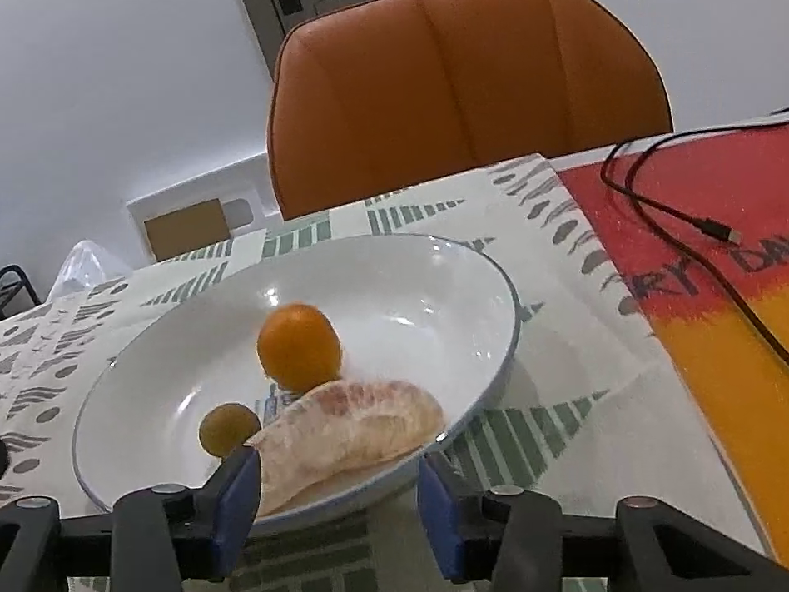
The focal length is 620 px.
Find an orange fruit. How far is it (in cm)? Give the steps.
Pixel: (297, 340)
Edges: (260, 363), (334, 331)
Size in pixels = √((334 - 260)² + (363 - 331)²) = 81 px
Physical size ≈ 3.6 cm
Distance from the camera = focal length · physical size / size in pixels = 620 · 3.6 / 81 = 27.6 cm
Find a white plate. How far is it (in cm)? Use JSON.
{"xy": [422, 310], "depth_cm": 30.1}
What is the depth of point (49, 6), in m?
1.478
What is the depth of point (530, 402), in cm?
23.8
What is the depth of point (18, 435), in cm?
34.7
